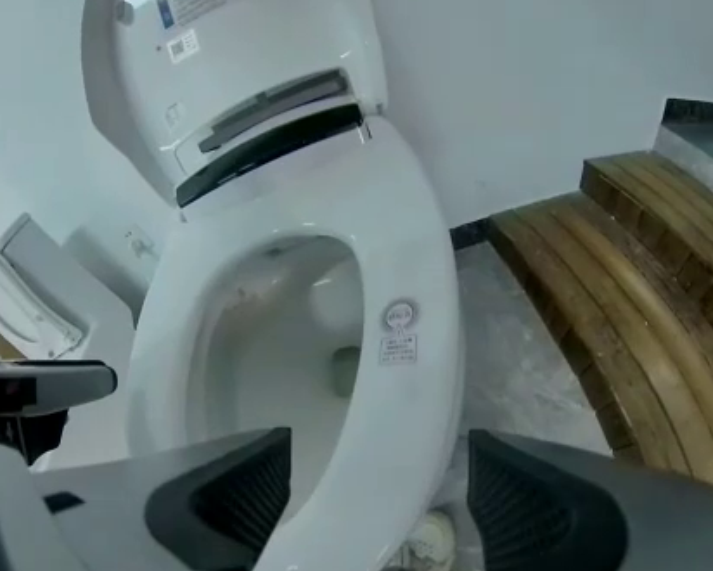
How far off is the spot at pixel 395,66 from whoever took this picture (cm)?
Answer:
Roughly 43.5 centimeters.
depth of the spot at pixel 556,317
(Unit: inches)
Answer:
About 18.9 inches.
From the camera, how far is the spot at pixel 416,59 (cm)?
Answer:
That's 42.3 centimeters.
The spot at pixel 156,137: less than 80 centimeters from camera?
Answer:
Yes
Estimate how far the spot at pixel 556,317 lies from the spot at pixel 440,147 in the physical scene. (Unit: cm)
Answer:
Best guess: 46.9 centimeters.
